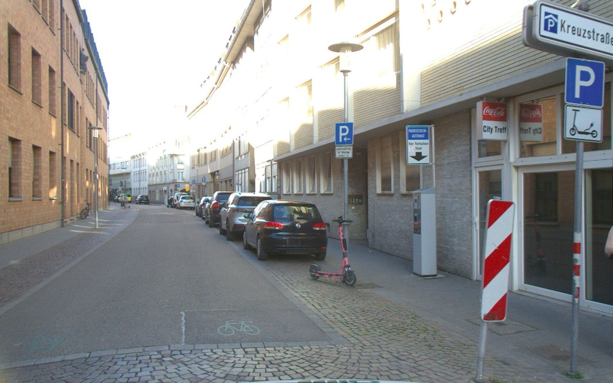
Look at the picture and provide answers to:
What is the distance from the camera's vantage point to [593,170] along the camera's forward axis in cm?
703

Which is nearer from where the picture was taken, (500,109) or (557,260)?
(557,260)

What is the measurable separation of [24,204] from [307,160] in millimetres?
10919

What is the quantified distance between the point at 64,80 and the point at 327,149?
1544 centimetres

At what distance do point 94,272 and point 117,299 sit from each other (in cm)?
343

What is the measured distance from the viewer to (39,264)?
1280 centimetres

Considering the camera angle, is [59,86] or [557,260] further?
[59,86]

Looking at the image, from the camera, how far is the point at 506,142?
8664 mm

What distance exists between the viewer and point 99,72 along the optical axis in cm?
4775

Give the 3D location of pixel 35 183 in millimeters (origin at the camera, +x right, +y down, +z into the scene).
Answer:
(-11757, -184, 21932)

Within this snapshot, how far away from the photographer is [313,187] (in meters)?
21.5

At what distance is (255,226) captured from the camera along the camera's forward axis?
553 inches

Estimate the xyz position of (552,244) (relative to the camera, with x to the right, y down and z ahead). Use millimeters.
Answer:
(3832, 851, 8203)

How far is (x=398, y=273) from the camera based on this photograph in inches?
418

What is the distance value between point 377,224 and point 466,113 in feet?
18.6

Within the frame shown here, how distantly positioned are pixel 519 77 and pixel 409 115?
134 inches

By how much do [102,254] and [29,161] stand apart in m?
8.19

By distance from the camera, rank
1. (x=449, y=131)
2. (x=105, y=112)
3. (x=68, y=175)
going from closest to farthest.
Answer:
(x=449, y=131) < (x=68, y=175) < (x=105, y=112)

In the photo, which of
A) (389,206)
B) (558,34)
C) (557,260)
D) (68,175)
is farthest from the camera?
(68,175)

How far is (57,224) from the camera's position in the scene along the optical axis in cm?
2471

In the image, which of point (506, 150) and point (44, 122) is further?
point (44, 122)

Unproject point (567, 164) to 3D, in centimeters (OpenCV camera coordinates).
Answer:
(375, -34, 756)

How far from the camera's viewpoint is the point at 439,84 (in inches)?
409
